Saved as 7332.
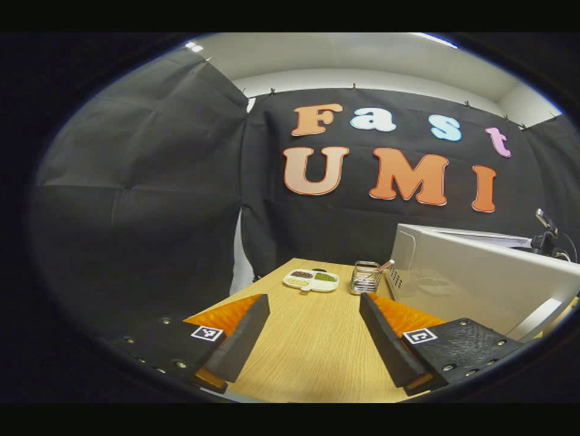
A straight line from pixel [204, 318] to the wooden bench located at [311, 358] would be 262 mm long.
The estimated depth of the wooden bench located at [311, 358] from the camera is 249 mm.
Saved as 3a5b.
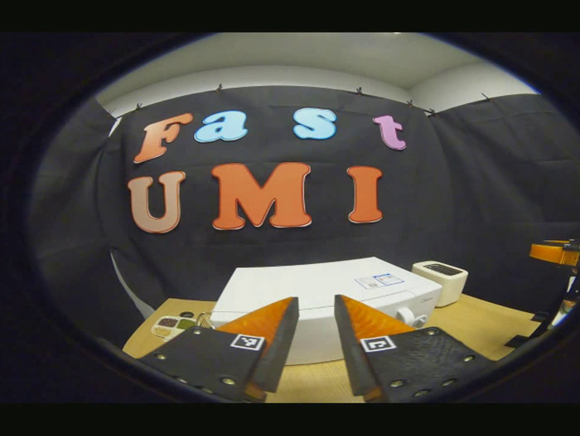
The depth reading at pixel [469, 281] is 702 mm.
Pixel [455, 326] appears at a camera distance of 333 mm.
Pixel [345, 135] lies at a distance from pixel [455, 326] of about 951 mm.
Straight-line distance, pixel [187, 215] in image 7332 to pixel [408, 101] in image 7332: 1296 mm.
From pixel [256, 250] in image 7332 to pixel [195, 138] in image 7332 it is 750 mm.
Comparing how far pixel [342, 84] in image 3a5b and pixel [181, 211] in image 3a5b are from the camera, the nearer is pixel [181, 211] in image 3a5b.
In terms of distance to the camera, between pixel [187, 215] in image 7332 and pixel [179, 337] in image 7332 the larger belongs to pixel [187, 215] in image 7332.
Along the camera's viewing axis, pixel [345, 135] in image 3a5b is 771 mm out.
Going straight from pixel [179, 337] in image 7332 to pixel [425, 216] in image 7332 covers 969 mm.
